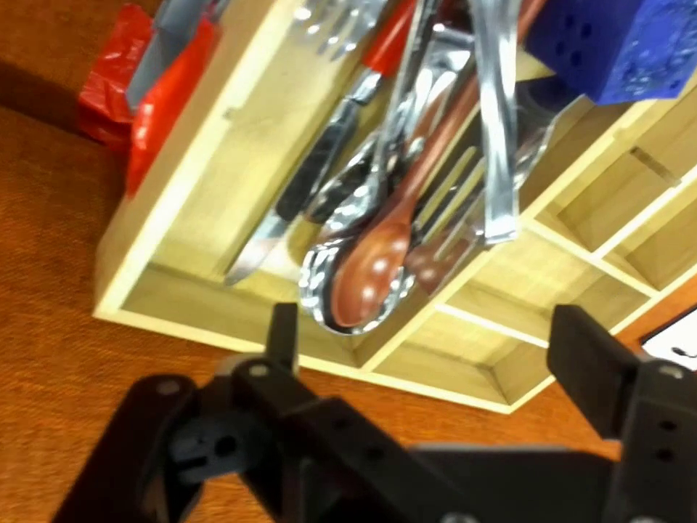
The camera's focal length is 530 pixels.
(1) Work out how far the blue block at (628, 51) is from the camera's viewpoint.
Solution: 7.4 inches.
(2) How far is the fork at (337, 26) from me, looking through this camera?
Solution: 7.5 inches.
(3) Which of these two is further from the camera: the point at (189, 135), the point at (685, 133)?
Solution: The point at (685, 133).
(4) Compare the point at (685, 351) with the point at (546, 306): which one is closer to the camera?
Solution: The point at (546, 306).
(5) what's the real distance the blue block at (628, 51) to the fork at (337, 26)
Solution: 4.0 inches.
(6) What is the depth value of the brown wooden spoon at (370, 272)?
Solution: 10.0 inches.
(7) Am I right that the point at (461, 404) is closer to the camera than the knife at (261, 246), or not?
Solution: No.
